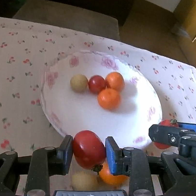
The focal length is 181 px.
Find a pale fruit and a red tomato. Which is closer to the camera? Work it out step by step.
Pale fruit: at (83, 179), depth ≈ 18.4 cm
Red tomato: at (88, 148), depth ≈ 14.0 cm
Compare the depths: 14.0 < 18.4
Closer to the camera: red tomato
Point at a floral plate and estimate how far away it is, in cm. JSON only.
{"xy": [52, 83], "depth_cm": 25.5}
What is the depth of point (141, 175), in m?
0.073
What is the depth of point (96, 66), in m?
0.310
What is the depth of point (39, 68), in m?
0.292
